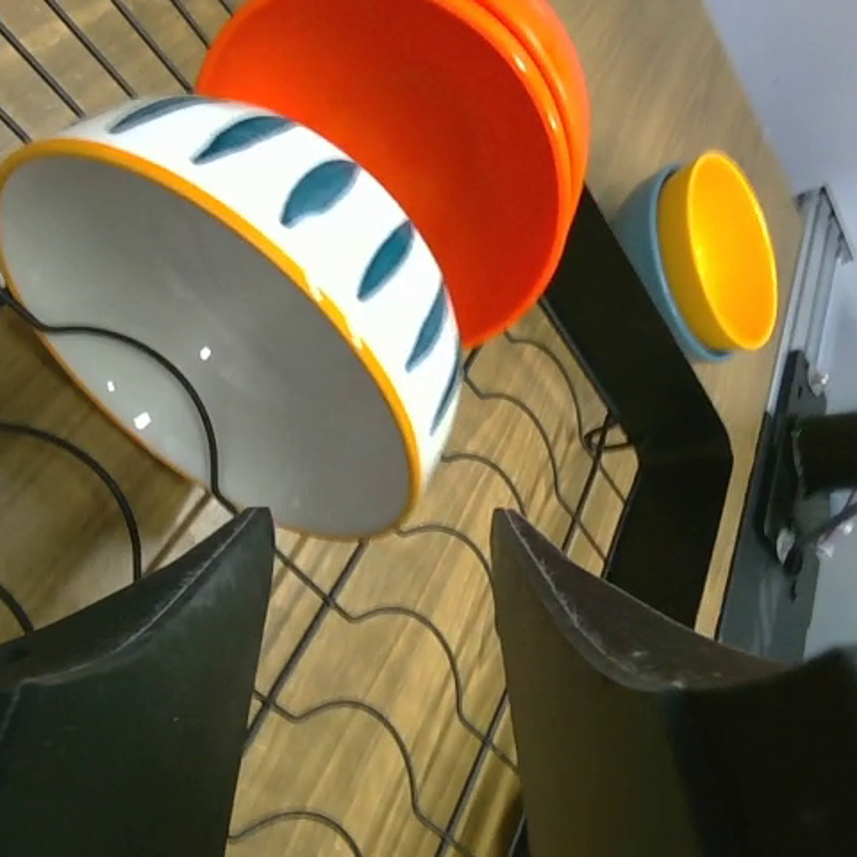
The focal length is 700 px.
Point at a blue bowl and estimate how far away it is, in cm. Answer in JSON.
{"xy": [632, 224], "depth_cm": 37.8}
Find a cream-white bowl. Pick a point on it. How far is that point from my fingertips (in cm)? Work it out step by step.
Where the fingertips would meet: pixel (380, 525), depth: about 14.9 cm
Cream-white bowl: pixel (281, 224), depth: about 11.4 cm
Forward = object depth - fingertip depth = 11.4 - 14.9 = -3.5 cm
Right of the fingertips: about -1.5 cm
Down from the fingertips: about -5.4 cm
Distance = sqrt(forward^2 + right^2 + down^2) = sqrt((-3.5)^2 + (-1.5)^2 + (-5.4)^2) = 6.6 cm
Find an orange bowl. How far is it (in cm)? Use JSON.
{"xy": [424, 88], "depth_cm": 17.9}
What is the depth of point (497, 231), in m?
0.20
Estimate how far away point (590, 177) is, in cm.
41.4
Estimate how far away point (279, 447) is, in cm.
19.1
